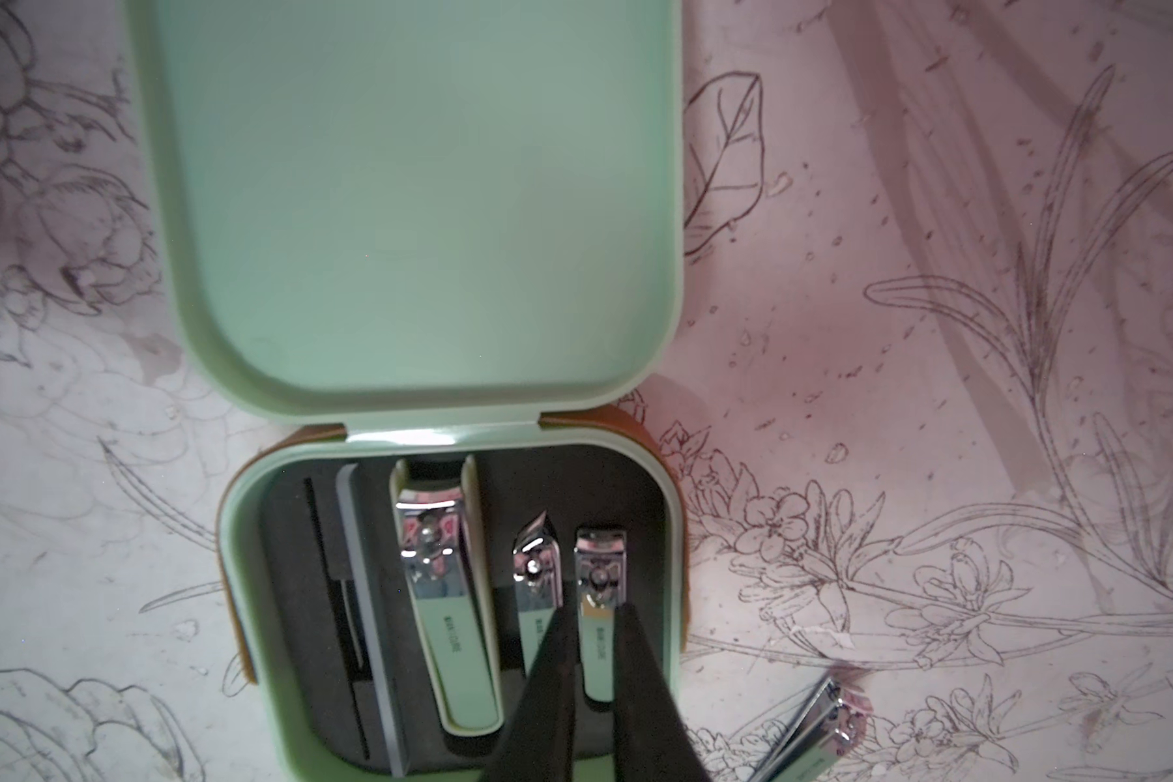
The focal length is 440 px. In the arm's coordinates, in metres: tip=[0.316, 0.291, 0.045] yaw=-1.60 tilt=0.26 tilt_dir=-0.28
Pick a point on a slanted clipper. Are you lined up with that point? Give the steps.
Slanted clipper: pixel (539, 575)
Going straight down, the gripper lands at: (594, 579)
Offset right in the image ≈ -0.014 m
Offset up in the image ≈ 0.001 m
Image right, in the arm's axes = (cos(yaw), sin(yaw)) = (cos(-1.60), sin(-1.60)) = (-0.029, -1.000)
Image up, in the arm's axes = (-sin(yaw), cos(yaw)) = (1.000, -0.029)
Move = offset right × image right + offset up × image up = -0.014 × (-0.029, -1.000) + 0.001 × (1.000, -0.029) = (0.001, 0.014) m
Goal = tip + move = (0.316, 0.291) + (0.001, 0.014) = (0.317, 0.305) m
Length of the move = √(0.001² + 0.014²) = 0.014 m
Lined up (within 0.02 m)? 0.014 < 0.02, so yes
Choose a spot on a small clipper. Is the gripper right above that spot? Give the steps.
Small clipper: pixel (601, 563)
Going straight down, the gripper lands at: (594, 579)
Offset right in the image ≈ 0.002 m
Offset up in the image ≈ 0.004 m
Image right, in the arm's axes = (cos(yaw), sin(yaw)) = (cos(-1.60), sin(-1.60)) = (-0.029, -1.000)
Image up, in the arm's axes = (-sin(yaw), cos(yaw)) = (1.000, -0.029)
Move = offset right × image right + offset up × image up = 0.002 × (-0.029, -1.000) + 0.004 × (1.000, -0.029) = (0.004, -0.002) m
Goal = tip + move = (0.316, 0.291) + (0.004, -0.002) = (0.320, 0.289) m
Length of the move = √(0.004² + (-0.002)²) = 0.004 m
Lined up (within 0.02 m)? 0.004 < 0.02, so yes
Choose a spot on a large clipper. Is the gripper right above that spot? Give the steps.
Large clipper: pixel (447, 610)
Going straight down, the gripper lands at: (594, 579)
Offset right in the image ≈ -0.036 m
Offset up in the image ≈ -0.005 m
Image right, in the arm's axes = (cos(yaw), sin(yaw)) = (cos(-1.60), sin(-1.60)) = (-0.029, -1.000)
Image up, in the arm's axes = (-sin(yaw), cos(yaw)) = (1.000, -0.029)
Move = offset right × image right + offset up × image up = -0.036 × (-0.029, -1.000) + (-0.005) × (1.000, -0.029) = (-0.004, 0.036) m
Goal = tip + move = (0.316, 0.291) + (-0.004, 0.036) = (0.312, 0.327) m
Length of the move = √((-0.004)² + 0.036²) = 0.036 m
Lined up (within 0.02 m)? 0.036 ≥ 0.02, so no
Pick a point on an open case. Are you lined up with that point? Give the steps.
Open case: pixel (239, 595)
Going straight down, the gripper lands at: (594, 579)
Offset right in the image ≈ -0.084 m
Offset up in the image ≈ 0.001 m
Image right, in the arm's axes = (cos(yaw), sin(yaw)) = (cos(-1.60), sin(-1.60)) = (-0.029, -1.000)
Image up, in the arm's axes = (-sin(yaw), cos(yaw)) = (1.000, -0.029)
Move = offset right × image right + offset up × image up = -0.084 × (-0.029, -1.000) + 0.001 × (1.000, -0.029) = (0.003, 0.084) m
Goal = tip + move = (0.316, 0.291) + (0.003, 0.084) = (0.319, 0.375) m
Length of the move = √(0.003² + 0.084²) = 0.084 m
Lined up (within 0.02 m)? 0.084 ≥ 0.02, so no
